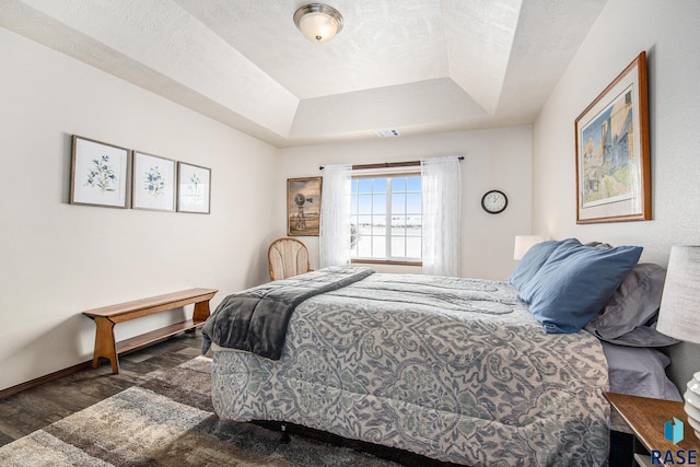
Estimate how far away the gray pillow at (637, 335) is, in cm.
130.3
